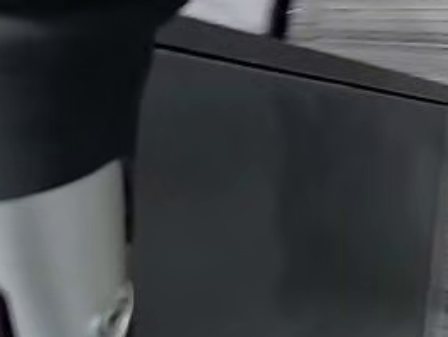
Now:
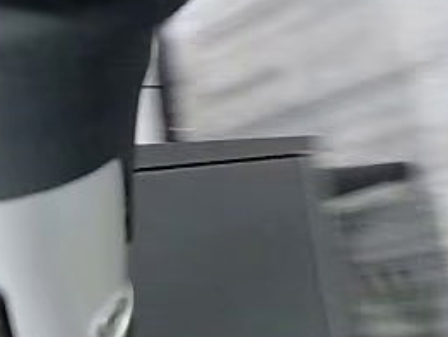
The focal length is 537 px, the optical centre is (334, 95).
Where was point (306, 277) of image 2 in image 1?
[414, 223]
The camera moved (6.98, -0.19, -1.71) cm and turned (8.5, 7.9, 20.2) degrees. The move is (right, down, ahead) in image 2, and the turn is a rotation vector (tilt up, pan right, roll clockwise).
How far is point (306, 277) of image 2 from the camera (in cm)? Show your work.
Match in image 1: (414, 223)
Lens distortion: small
With the camera's turn undone = (414, 223) rotated by (-8.5, -7.9, -20.2) degrees = (397, 282)
Parallax in x = 397 - 306 = 91 px
Pixels from centre = 397 - 334 = 63 px
Depth = (focal length · move right - pixels from centre · move ahead) / parallax = (537 · 6.98 - 63 · (-1.71)) / 91 = (3748.26 - (-107.73)) / 91 = 3855.99 / 91 = 42.4 cm
